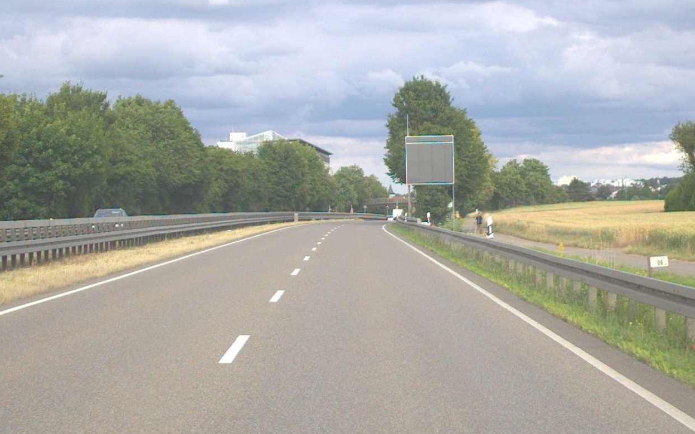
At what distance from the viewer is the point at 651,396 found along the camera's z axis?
49.8 ft

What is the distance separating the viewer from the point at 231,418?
1380 cm

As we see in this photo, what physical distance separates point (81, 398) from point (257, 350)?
5169 millimetres

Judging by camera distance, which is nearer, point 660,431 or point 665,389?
point 660,431

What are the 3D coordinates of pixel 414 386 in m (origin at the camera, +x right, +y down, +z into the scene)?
(0.58, 1.44, 16.32)

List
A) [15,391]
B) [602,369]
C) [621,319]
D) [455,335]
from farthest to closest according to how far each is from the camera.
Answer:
[621,319] > [455,335] > [602,369] > [15,391]

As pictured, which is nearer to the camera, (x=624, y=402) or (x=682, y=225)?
(x=624, y=402)

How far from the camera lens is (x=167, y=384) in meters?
16.4

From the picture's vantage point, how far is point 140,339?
71.0 ft

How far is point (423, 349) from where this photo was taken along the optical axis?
20240 millimetres

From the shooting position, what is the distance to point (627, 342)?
2073 centimetres

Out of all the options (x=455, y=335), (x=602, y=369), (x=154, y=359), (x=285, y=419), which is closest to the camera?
(x=285, y=419)

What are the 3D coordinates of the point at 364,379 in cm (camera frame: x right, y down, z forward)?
(16, 145, 1720)

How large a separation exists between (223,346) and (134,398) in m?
5.74

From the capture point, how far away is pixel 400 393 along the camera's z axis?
51.5 feet

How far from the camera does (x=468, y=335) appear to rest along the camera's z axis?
22415 millimetres

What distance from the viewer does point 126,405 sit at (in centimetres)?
1467

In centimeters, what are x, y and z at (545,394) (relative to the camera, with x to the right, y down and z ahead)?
(160, 143, 1544)

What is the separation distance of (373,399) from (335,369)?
2706 millimetres

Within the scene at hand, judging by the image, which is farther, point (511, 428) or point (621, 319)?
point (621, 319)

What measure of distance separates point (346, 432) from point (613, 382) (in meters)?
4.07

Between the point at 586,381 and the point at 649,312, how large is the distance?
23.1ft

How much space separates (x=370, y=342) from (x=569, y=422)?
780 centimetres
